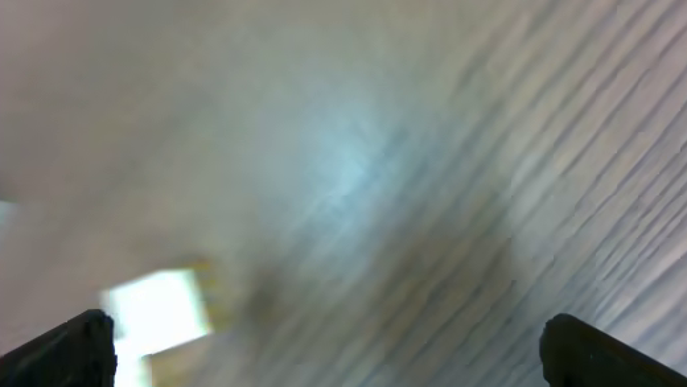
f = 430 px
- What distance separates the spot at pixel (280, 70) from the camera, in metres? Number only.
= 0.201
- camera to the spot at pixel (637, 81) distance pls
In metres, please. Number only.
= 0.182
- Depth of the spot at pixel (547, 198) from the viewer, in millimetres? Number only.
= 184
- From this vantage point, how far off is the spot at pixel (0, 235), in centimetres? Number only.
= 21.4
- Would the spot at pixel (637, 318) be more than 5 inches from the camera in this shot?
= Yes.
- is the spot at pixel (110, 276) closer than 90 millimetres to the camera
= No.
